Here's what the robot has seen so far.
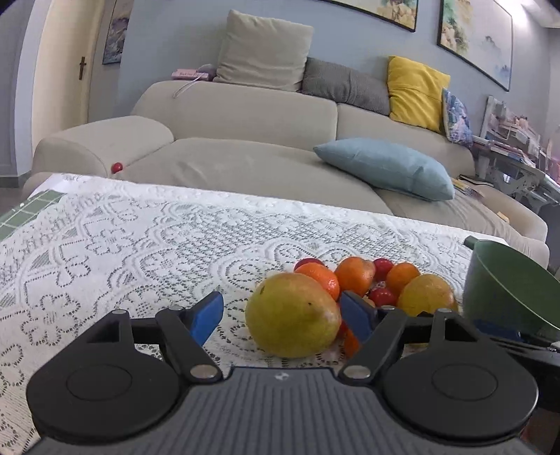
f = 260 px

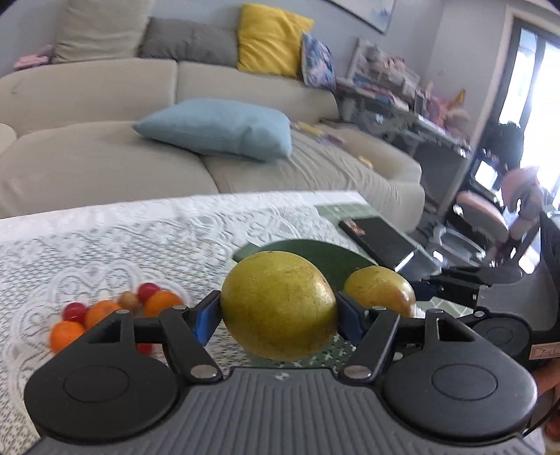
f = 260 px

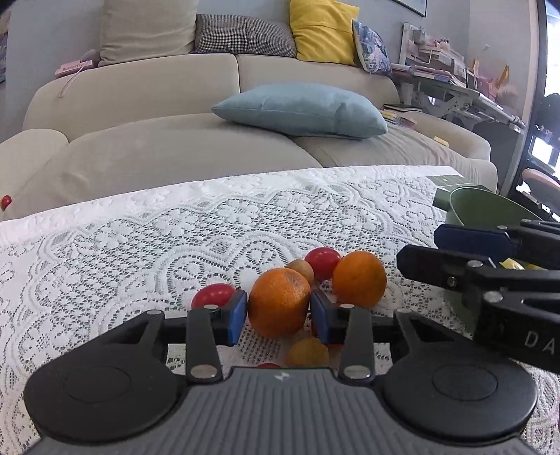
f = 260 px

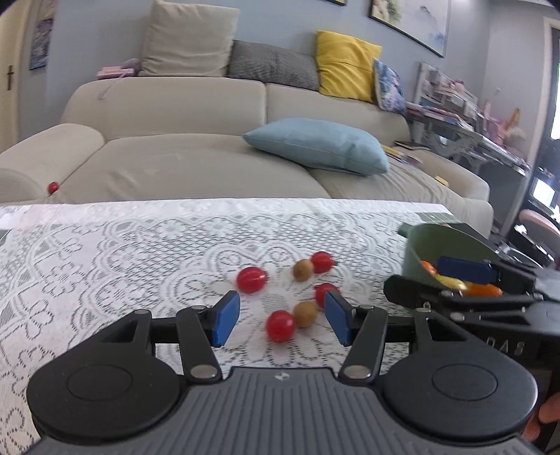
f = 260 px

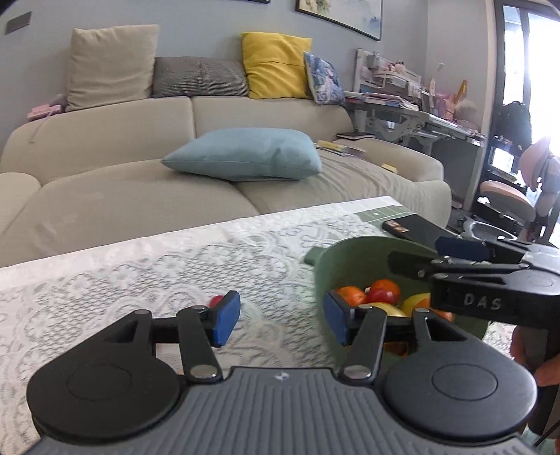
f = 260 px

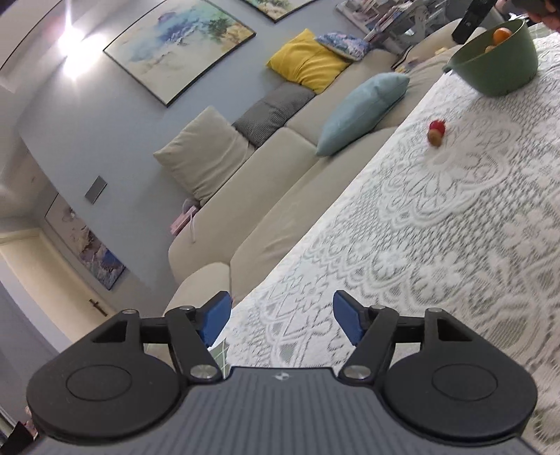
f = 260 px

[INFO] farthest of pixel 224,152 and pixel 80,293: Pixel 80,293
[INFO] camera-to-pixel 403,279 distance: 22.9 cm
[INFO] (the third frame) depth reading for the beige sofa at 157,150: 47.6 cm
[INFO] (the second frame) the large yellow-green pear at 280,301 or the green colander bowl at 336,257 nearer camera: The large yellow-green pear
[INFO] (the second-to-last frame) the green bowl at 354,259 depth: 31.1 cm
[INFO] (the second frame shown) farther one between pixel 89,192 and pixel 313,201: Pixel 313,201
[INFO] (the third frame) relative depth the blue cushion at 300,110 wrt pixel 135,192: 25.6 cm
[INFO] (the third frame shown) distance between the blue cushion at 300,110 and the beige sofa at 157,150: 35.1 cm
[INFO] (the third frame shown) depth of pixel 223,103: 59.2 cm
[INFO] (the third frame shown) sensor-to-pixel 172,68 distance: 83.7 cm
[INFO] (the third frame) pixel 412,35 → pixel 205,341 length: 208.0 cm
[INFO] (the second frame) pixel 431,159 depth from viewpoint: 205.7 cm
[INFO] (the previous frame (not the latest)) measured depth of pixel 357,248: 31.1 cm
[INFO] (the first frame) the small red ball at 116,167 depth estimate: 57.1 cm
